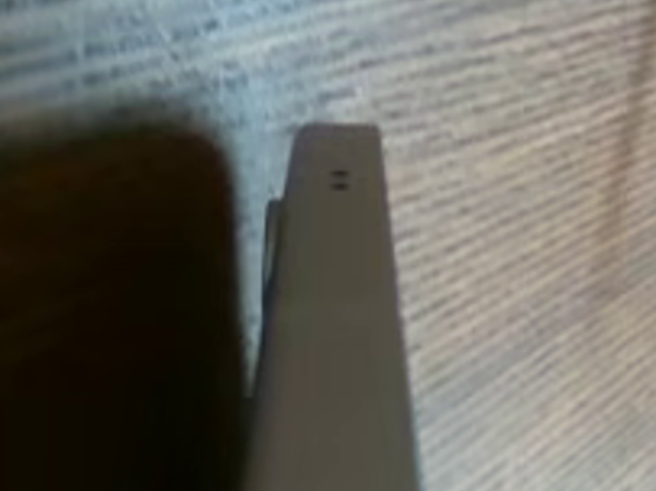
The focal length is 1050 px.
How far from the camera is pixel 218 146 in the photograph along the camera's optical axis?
98mm

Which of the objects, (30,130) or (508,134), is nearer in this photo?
(30,130)

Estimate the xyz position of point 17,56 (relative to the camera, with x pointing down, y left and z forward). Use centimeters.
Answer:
(-1.4, 2.3, 8.1)

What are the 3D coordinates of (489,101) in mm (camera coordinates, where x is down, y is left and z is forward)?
(-17, -20, 131)

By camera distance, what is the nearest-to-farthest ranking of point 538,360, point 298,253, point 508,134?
point 298,253 < point 508,134 < point 538,360

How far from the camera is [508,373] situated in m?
0.150

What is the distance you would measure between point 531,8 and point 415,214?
3.1 cm

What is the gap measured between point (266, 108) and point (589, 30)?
62 mm

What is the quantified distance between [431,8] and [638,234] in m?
0.071

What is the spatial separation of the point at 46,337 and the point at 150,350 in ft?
0.039

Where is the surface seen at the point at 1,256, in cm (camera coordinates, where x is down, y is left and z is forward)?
(0.1, 2.6, 8.2)

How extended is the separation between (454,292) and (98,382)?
56 millimetres

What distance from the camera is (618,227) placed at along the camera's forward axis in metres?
0.167

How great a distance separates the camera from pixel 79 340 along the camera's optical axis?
0.294ft

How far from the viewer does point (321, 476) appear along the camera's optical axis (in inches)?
2.45

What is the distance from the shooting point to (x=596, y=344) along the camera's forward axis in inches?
6.74

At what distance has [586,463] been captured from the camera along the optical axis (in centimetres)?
17.9

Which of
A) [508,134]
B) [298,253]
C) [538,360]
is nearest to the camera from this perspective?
[298,253]

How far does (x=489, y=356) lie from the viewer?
0.475 ft

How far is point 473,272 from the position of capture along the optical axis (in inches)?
5.38

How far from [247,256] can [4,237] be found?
0.090 feet

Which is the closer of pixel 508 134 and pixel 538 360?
pixel 508 134

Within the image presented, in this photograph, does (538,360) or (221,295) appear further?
(538,360)
